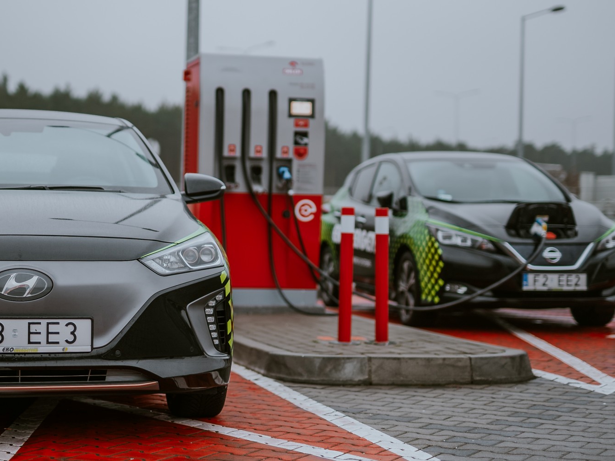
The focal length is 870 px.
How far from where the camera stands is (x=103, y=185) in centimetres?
458

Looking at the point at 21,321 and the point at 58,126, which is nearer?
the point at 21,321

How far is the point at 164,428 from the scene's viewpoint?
4221mm

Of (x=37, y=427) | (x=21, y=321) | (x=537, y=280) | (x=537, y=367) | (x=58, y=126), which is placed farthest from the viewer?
(x=537, y=280)

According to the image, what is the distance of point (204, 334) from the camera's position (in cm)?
377

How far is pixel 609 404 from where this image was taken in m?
5.10

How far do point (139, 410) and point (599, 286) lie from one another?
4898 millimetres

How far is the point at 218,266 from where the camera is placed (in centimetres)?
390

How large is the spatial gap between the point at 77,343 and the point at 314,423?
1472 mm

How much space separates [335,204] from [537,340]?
11.8 feet

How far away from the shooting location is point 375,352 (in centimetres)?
587

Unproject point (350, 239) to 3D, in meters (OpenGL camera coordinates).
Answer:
(0.31, -0.07, -6.23)

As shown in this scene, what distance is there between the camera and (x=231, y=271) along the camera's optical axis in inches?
330

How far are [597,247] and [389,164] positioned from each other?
2515 mm

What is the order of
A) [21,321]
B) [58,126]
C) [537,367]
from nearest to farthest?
[21,321], [58,126], [537,367]

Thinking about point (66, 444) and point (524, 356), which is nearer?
point (66, 444)

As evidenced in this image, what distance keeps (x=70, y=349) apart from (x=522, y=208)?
5.39 metres

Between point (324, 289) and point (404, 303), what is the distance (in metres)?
1.84

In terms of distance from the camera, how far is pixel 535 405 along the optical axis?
504cm

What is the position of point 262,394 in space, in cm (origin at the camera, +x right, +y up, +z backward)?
(-27, -98, -520)

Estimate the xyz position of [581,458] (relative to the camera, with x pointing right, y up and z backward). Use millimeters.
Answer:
(1217, -1017, -3880)

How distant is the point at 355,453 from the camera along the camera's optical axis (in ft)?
12.8
